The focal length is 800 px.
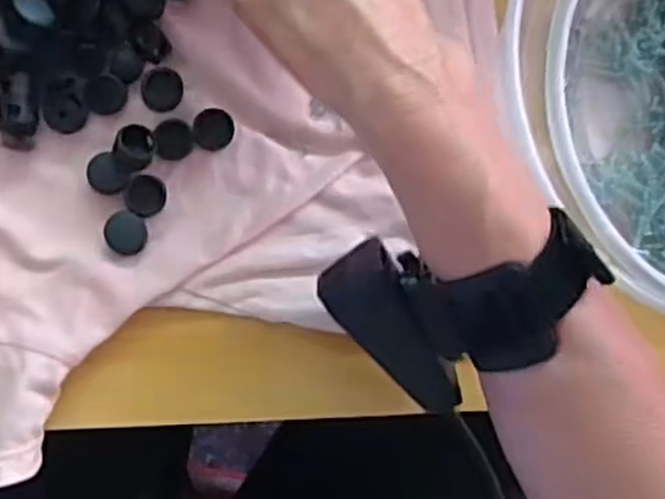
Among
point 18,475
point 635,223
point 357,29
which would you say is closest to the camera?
point 357,29

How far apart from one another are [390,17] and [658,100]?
183 millimetres

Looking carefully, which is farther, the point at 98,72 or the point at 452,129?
the point at 98,72

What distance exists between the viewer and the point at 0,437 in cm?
30.5

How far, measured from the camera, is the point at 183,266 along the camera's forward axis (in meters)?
0.329

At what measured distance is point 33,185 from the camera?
314 mm

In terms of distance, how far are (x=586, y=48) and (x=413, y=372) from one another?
0.580 ft

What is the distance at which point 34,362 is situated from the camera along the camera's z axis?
0.306 metres

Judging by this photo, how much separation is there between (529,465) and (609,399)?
4.5 cm

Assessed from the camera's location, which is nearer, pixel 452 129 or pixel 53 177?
pixel 452 129

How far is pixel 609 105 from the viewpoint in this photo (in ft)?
1.259

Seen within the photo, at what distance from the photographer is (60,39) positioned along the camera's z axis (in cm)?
30.3

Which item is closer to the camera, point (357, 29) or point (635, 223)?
point (357, 29)

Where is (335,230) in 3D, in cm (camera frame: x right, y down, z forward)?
(0.1, -0.8, 34.9)

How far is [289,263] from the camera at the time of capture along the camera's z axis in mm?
342

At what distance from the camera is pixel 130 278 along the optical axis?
1.056 ft

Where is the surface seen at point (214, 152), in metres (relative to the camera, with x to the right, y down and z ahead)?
(-0.051, -0.041, 0.335)

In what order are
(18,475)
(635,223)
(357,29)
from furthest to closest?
(635,223) > (18,475) > (357,29)

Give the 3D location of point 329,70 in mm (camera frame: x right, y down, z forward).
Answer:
(-1, -58, 256)

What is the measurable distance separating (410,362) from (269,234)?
0.259ft

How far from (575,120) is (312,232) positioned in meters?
0.138

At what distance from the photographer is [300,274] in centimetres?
34.2

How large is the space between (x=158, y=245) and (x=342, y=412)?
10.4 cm
